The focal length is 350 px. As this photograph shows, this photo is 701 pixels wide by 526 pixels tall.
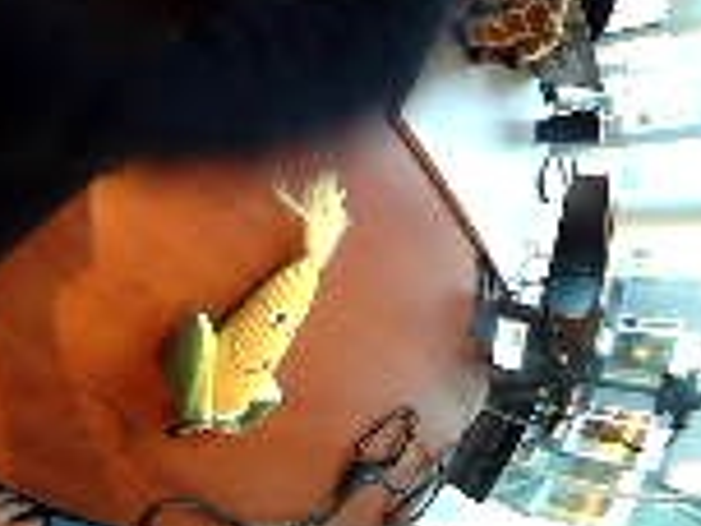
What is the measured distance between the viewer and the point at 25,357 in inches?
8.56

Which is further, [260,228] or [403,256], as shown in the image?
[403,256]

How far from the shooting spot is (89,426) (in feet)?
0.882

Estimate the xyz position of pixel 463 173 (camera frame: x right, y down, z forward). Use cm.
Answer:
(19.4, -13.8, 58.2)

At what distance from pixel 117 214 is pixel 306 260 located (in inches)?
7.78

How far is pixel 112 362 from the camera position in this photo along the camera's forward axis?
0.271 metres

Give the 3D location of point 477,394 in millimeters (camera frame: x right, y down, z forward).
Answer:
(293, 310, 818)

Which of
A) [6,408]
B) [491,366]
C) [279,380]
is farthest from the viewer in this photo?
[491,366]

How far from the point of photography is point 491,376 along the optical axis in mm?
849

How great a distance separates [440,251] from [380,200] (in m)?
0.174

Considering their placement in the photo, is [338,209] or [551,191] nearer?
[338,209]

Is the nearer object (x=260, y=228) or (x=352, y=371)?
(x=260, y=228)

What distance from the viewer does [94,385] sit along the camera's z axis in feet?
0.866

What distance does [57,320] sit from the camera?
0.230 meters

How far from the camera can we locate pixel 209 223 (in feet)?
1.004

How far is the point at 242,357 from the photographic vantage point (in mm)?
318

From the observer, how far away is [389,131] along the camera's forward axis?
0.458 m

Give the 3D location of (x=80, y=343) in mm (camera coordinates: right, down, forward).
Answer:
(-216, 88, 248)

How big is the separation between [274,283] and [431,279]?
0.303 meters

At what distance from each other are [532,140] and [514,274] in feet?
1.063

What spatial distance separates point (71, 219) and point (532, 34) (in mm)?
658

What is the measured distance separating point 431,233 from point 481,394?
49.2 centimetres

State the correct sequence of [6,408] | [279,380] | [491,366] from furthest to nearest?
[491,366]
[279,380]
[6,408]
